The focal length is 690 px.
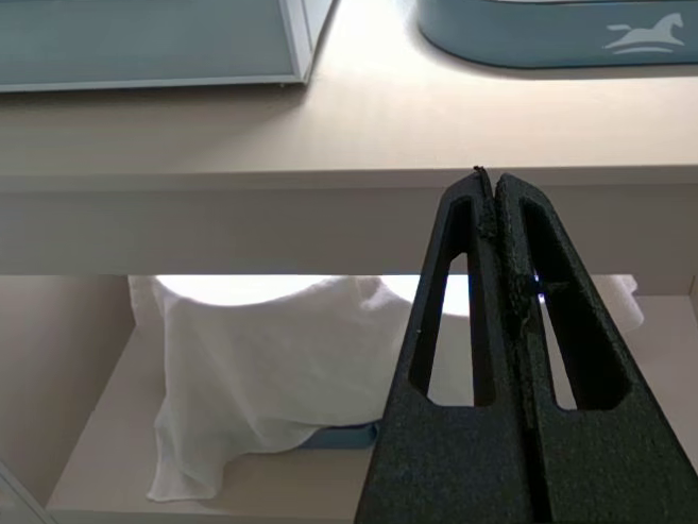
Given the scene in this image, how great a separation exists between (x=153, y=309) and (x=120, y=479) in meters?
0.21

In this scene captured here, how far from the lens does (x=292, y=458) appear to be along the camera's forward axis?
85.7 cm

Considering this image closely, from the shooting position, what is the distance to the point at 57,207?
50.0 centimetres

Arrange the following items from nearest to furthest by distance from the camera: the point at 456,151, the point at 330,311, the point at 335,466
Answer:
1. the point at 456,151
2. the point at 330,311
3. the point at 335,466

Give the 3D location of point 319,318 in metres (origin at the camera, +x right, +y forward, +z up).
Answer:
(-0.029, 0.730, -0.058)

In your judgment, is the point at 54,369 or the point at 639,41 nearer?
the point at 639,41

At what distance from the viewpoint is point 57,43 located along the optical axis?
50.6cm

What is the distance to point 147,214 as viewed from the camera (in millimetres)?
492

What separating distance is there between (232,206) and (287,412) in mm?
389

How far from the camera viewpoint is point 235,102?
51.3cm

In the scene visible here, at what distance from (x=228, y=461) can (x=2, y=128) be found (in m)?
0.49

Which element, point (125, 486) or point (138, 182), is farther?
point (125, 486)

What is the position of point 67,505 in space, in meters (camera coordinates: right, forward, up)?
(-0.328, 0.871, -0.286)

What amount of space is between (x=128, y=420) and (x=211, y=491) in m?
0.17

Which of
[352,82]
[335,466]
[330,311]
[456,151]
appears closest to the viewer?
[456,151]

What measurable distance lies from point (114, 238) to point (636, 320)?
0.55 meters

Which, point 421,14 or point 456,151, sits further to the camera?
point 421,14

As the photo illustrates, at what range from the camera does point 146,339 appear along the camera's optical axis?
1037mm

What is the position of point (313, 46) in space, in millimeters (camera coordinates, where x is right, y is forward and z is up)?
(-25, 521, 162)

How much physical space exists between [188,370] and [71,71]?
14.78 inches

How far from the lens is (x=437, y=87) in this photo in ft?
1.63

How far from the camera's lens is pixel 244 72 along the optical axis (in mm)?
499

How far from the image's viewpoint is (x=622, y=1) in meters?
0.46
